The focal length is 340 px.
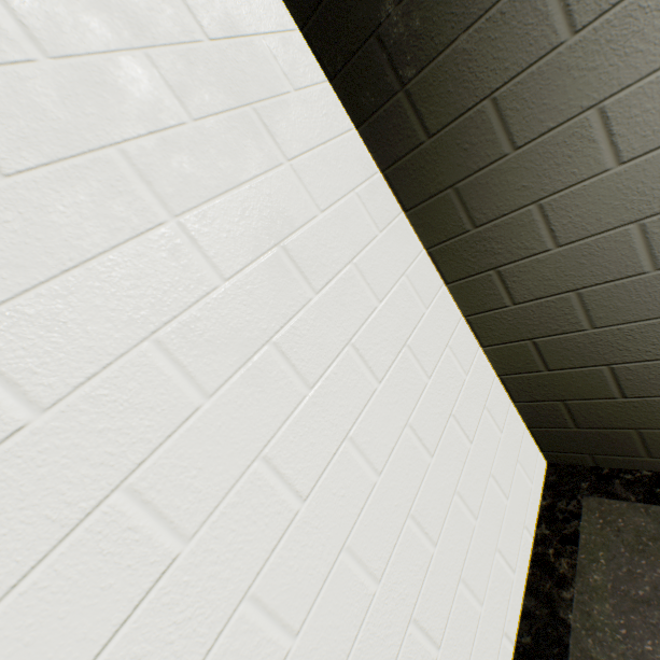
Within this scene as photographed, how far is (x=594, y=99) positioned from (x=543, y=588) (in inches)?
64.3

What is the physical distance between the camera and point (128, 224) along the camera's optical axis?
676 millimetres

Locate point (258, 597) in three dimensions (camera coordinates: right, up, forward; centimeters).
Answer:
(-14, -54, 69)

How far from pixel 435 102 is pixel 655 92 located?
52cm

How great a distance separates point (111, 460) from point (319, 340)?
52 cm

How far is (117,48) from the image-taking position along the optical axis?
73 centimetres

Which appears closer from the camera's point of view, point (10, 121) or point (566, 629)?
point (10, 121)

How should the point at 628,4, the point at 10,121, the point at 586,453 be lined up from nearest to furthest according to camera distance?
the point at 10,121
the point at 628,4
the point at 586,453

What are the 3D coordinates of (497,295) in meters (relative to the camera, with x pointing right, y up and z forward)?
(0.64, 0.13, 1.31)

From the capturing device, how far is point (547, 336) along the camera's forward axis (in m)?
1.30

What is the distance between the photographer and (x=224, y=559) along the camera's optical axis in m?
0.66

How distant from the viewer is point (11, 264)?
1.81 ft

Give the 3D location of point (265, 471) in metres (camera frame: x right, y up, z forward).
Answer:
(-0.14, -0.31, 0.75)

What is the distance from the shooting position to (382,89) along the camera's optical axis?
43.3 inches

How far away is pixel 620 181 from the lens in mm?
921

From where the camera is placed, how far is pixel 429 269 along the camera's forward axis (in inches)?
53.1

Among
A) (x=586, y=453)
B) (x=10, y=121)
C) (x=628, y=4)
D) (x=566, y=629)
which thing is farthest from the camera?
(x=586, y=453)

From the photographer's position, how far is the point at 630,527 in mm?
1295

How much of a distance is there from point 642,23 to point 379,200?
2.38 feet

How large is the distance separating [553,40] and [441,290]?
0.77 meters

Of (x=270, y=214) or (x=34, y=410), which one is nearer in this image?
(x=34, y=410)

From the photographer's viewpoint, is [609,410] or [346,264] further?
[609,410]

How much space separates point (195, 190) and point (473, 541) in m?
1.38
